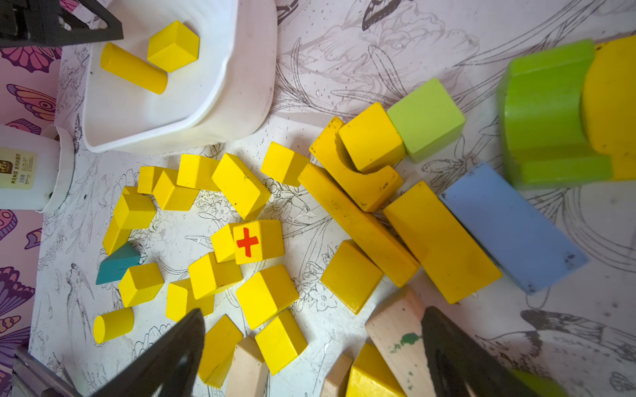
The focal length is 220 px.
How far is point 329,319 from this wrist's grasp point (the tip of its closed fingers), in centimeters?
8.4

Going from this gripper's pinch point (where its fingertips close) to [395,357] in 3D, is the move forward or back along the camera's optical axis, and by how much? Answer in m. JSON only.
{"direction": "forward", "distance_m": 0.025}

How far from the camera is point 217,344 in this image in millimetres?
199

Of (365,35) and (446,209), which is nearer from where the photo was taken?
(446,209)

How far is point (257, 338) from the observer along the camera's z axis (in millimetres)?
180

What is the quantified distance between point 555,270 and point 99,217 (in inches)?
20.68

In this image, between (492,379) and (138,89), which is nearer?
(492,379)

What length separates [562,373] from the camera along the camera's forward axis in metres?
0.111

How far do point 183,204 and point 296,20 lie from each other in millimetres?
210

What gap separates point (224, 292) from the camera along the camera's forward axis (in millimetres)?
222

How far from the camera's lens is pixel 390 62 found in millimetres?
166

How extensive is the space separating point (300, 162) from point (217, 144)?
0.120m

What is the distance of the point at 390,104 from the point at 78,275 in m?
0.538

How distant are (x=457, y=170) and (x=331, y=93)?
109 millimetres

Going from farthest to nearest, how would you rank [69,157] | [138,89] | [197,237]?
[69,157]
[138,89]
[197,237]

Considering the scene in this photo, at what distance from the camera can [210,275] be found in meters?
0.190

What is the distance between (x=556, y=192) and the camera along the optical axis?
4.65 inches

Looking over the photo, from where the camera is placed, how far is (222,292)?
22.3 centimetres

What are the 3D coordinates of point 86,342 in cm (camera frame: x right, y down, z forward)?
(-34.7, 21.3, 34.5)

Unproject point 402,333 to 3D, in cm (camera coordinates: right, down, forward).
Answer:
(4.8, 6.9, 12.0)

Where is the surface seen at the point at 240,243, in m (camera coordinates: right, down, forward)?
(-0.057, 0.036, 0.178)

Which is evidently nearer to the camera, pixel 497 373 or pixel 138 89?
pixel 497 373

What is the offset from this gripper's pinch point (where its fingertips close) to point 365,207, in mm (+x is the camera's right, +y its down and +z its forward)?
(32, -43, 40)

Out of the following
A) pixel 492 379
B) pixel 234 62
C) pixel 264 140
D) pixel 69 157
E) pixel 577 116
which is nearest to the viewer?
pixel 492 379

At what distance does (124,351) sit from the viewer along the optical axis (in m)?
0.295

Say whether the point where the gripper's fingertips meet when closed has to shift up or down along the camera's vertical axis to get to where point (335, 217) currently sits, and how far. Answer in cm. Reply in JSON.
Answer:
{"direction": "up", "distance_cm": 3.7}

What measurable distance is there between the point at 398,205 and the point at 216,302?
0.198 metres
